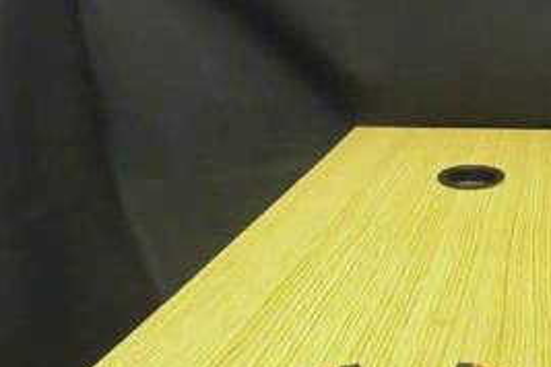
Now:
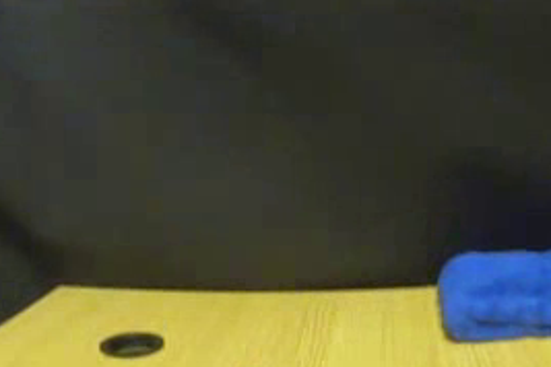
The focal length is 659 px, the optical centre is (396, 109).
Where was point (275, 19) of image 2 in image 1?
out of view
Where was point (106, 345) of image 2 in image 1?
[443, 178]
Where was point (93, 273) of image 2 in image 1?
[396, 112]
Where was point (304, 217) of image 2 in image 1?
out of view
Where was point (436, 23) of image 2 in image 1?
out of view
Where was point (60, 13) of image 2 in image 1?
out of view
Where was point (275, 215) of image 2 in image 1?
out of view
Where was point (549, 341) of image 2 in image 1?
out of view
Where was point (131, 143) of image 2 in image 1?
out of view
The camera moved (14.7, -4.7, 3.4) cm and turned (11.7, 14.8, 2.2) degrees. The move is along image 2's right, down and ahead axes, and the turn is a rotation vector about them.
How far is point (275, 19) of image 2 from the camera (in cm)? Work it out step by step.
In image 1: out of view, so can't triangulate
Depth by eye ≈ 57.1 cm
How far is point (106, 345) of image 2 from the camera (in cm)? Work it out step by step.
In image 1: (443, 178)
Lens distortion: too large to triangulate
Depth by eye ≈ 47.2 cm
